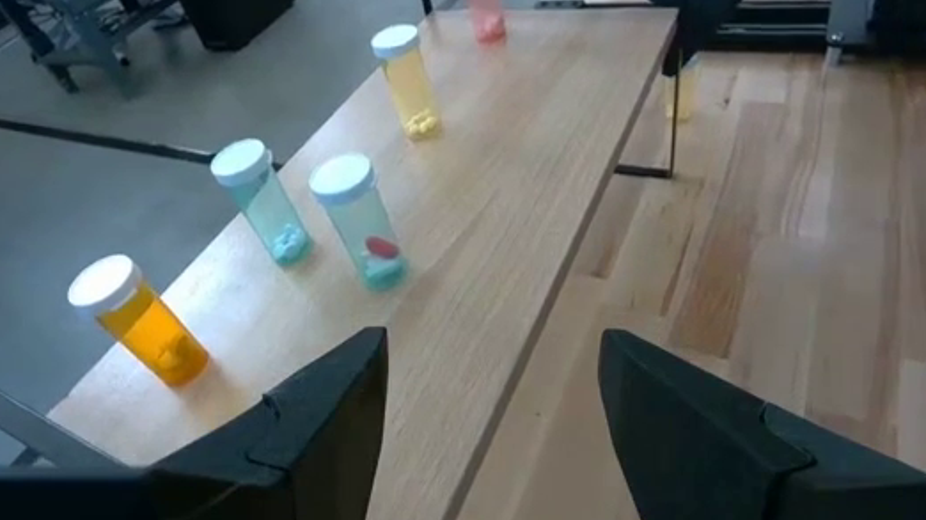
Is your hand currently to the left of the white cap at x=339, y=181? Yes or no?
no
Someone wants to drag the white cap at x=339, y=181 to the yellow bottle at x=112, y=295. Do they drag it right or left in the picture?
left
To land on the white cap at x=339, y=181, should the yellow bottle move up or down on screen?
up
